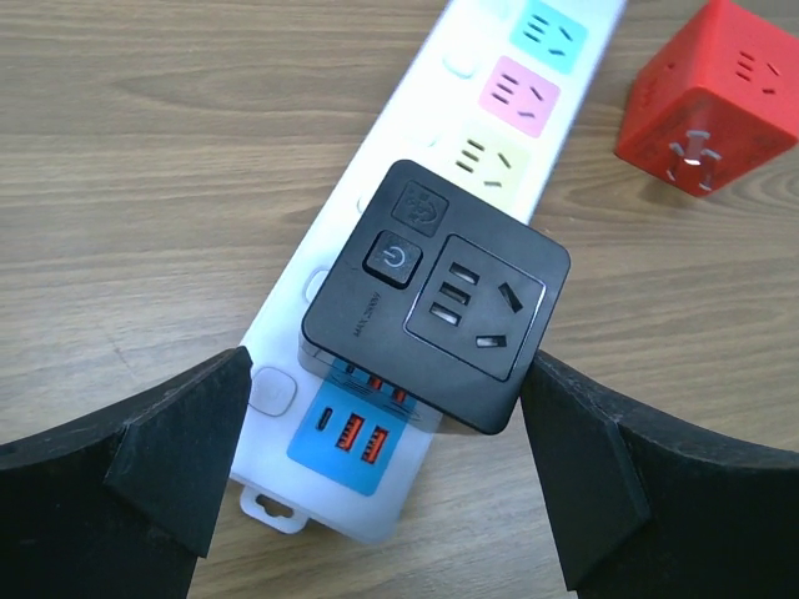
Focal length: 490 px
(1) In a list sorted by increasing x-coordinate, would an object exactly at the image centre come before or after the red cube plug?
Solution: before
(2) Does the black cube adapter fail to be farther from the camera than the red cube plug?
Solution: yes
(3) In standard image coordinates, is the x value of the red cube plug greater than half the image width?
Solution: yes
(4) Were both items moved onto the same ray from the camera without changing their distances, which would be the occluder, the black cube adapter or the red cube plug?
Solution: the black cube adapter
